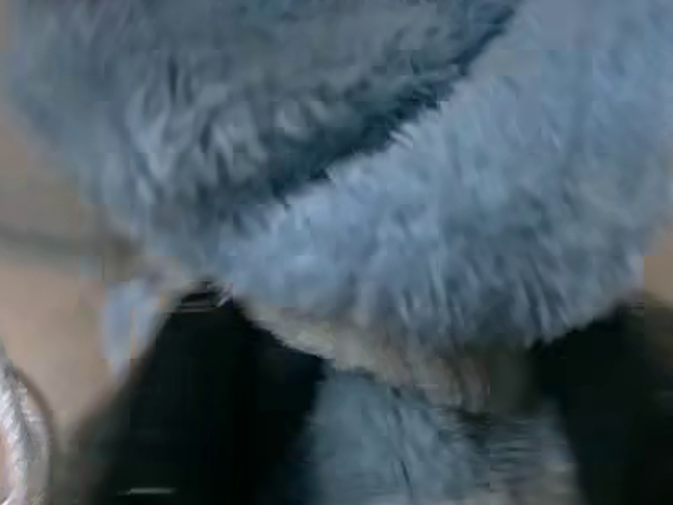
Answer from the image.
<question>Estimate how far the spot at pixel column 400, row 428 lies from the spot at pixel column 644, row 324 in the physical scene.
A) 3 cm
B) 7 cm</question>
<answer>A</answer>
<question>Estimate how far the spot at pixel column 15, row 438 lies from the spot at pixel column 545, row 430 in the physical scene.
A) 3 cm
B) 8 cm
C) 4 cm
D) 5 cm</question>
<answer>B</answer>
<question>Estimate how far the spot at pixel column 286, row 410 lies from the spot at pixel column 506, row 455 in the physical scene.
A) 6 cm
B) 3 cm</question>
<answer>B</answer>
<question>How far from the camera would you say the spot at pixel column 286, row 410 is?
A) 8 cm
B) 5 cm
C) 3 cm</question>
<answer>A</answer>
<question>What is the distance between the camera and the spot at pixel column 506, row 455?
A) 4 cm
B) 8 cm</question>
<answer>B</answer>
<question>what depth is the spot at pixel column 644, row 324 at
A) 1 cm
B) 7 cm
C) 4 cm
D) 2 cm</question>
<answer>B</answer>
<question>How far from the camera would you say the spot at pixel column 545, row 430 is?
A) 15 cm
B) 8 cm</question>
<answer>B</answer>
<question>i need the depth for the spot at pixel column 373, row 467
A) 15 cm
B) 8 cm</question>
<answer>B</answer>
